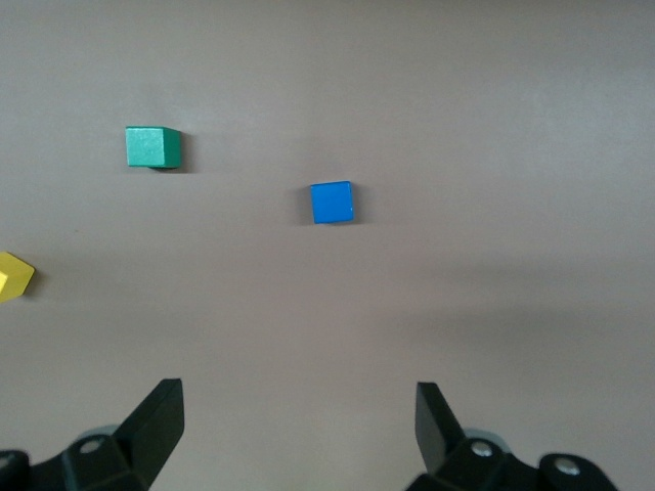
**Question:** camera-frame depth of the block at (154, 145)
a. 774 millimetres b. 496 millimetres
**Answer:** b

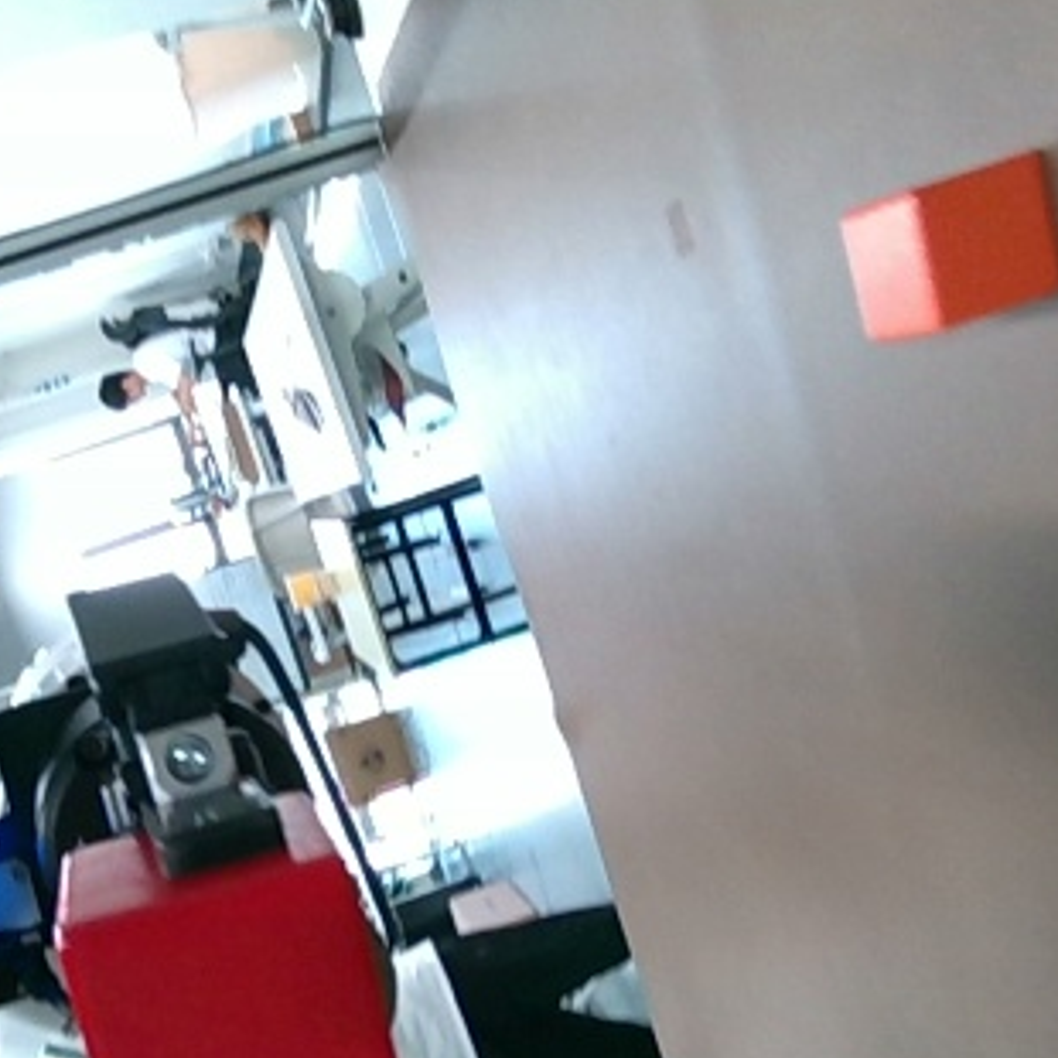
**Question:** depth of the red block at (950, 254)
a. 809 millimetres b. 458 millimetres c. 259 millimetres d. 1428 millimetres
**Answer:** b

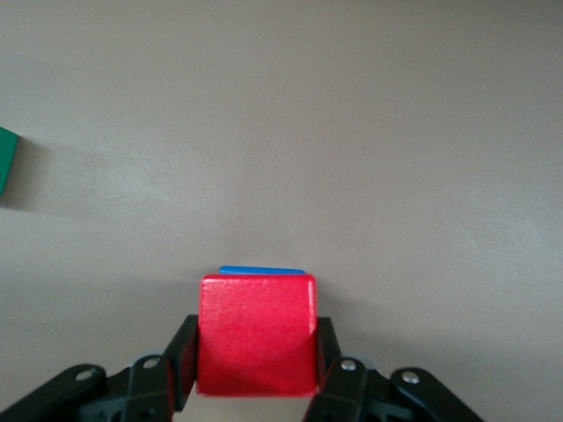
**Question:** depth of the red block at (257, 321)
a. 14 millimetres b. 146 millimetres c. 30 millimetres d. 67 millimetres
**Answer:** b

